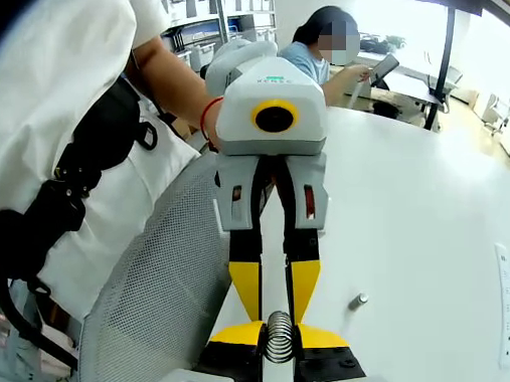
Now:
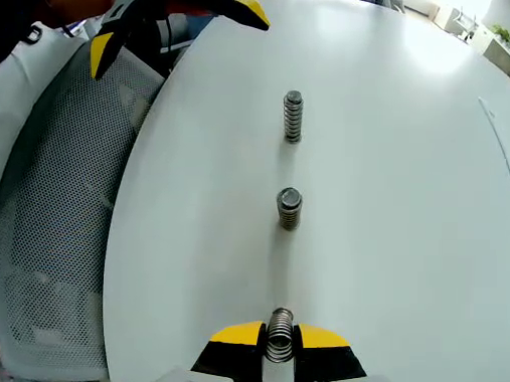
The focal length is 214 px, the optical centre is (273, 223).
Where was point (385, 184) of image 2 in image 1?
[399, 341]
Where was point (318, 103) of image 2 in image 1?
[372, 278]
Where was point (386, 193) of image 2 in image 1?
[398, 347]
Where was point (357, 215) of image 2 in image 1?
[377, 360]
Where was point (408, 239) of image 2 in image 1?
[403, 374]
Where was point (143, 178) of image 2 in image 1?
[244, 309]
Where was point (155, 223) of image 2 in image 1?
hidden
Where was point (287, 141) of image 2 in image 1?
[348, 309]
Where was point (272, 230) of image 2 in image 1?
hidden
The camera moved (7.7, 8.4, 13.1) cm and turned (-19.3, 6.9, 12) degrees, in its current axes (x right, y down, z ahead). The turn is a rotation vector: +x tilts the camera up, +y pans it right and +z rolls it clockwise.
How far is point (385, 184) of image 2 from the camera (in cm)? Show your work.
Match in image 1: (399, 341)
Lens distortion: too large to triangulate
Estimated depth ≈ 18.2 cm
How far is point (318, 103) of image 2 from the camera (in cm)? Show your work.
Match in image 1: (372, 278)
Lens distortion: too large to triangulate
Estimated depth ≈ 21.0 cm
